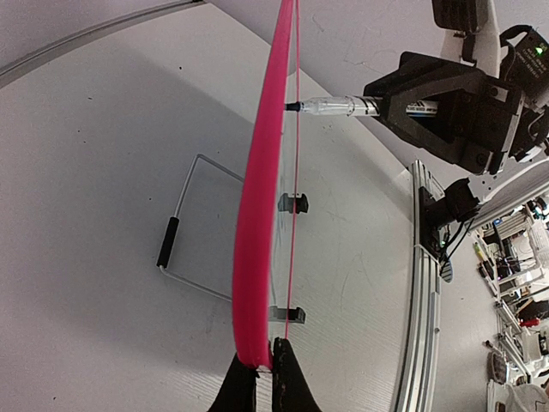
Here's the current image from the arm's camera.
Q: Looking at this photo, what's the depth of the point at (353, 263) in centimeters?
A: 43.4 centimetres.
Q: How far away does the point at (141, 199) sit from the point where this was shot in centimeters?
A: 29.6 centimetres.
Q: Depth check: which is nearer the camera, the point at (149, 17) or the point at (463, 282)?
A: The point at (149, 17).
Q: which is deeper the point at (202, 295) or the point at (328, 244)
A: The point at (328, 244).
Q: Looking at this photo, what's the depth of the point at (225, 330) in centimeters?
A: 27.9 centimetres.
